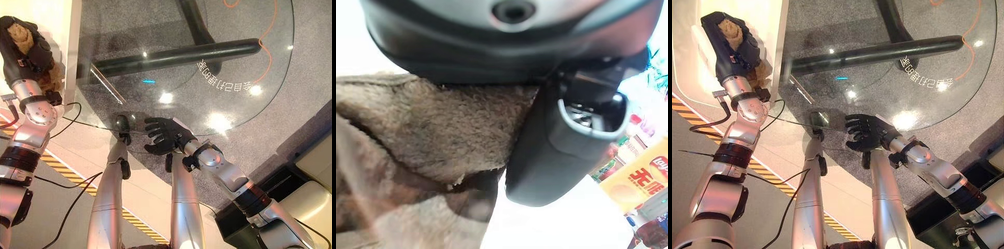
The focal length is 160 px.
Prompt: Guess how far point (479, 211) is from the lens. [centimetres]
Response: approximately 9.1 cm

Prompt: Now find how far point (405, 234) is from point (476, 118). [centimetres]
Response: approximately 6.9 cm

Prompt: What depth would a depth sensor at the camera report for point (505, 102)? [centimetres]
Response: approximately 7.6 cm

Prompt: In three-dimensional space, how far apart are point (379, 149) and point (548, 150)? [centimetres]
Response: approximately 7.9 cm

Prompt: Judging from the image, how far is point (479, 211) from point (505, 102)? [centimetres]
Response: approximately 6.5 cm

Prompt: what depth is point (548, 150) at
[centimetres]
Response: approximately 6.8 cm

